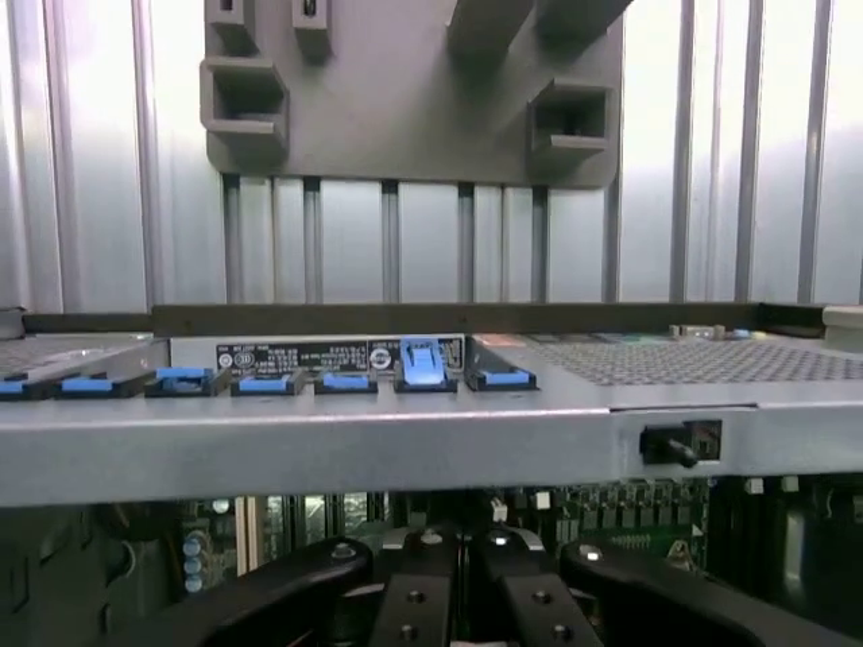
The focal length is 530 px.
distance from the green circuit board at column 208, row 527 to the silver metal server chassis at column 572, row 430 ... 21 centimetres
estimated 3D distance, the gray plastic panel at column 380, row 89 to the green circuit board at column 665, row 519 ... 27 centimetres
